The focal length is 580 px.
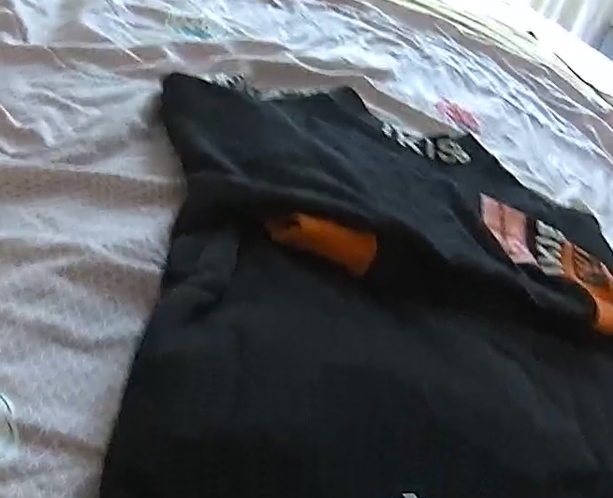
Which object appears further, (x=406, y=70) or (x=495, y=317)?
(x=406, y=70)

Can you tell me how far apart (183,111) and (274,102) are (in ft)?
0.314

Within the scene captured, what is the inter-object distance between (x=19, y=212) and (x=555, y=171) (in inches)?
22.34

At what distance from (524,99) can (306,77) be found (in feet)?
1.413

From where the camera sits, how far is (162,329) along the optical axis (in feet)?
0.624

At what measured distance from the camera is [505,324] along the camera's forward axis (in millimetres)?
323

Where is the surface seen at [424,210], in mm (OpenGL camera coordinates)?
(78, 26, -372)

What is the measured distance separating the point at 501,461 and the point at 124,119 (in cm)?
28.5

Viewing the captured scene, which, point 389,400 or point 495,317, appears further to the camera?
point 495,317

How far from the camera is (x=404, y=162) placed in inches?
16.73

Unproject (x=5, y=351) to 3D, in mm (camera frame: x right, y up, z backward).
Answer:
(-104, -34, -178)

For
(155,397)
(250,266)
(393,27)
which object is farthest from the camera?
(393,27)

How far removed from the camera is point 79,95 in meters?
0.365

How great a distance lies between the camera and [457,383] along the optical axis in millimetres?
250

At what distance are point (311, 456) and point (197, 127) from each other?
22.8cm

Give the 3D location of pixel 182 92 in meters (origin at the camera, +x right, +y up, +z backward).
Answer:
(-0.077, 0.105, -0.369)

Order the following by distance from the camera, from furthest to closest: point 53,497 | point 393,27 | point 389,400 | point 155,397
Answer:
point 393,27 → point 389,400 → point 155,397 → point 53,497

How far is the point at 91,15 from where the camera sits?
1.523 feet

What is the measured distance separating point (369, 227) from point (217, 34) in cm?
32.1

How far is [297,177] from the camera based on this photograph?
32.0 cm

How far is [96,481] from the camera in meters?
0.153

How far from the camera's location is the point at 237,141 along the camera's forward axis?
1.132 ft

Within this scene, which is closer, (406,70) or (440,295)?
(440,295)
